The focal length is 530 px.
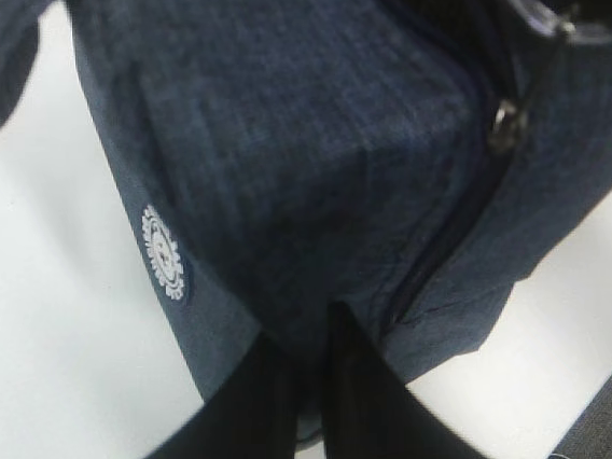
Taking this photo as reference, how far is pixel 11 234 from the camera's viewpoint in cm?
27.6

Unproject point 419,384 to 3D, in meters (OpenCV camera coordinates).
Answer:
(0.055, 0.075, 0.263)

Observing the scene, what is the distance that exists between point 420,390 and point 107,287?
0.535ft

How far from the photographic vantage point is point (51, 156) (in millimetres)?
294

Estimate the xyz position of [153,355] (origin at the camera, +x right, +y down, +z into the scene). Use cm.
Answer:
(-7.3, 6.0, 25.9)

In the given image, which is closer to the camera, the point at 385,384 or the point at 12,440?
the point at 385,384

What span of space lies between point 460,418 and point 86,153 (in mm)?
239

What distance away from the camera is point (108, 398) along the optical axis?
0.823 feet

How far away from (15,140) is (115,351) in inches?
5.33

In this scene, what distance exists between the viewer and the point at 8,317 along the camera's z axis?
261mm

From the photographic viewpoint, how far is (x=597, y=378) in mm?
270

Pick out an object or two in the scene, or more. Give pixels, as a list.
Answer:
- round white logo (163, 252)

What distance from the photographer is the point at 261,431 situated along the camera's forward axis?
0.073 metres

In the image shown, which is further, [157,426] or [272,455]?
[157,426]

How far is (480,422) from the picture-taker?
259 millimetres

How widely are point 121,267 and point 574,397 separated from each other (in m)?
0.234

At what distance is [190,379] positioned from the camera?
25.6cm
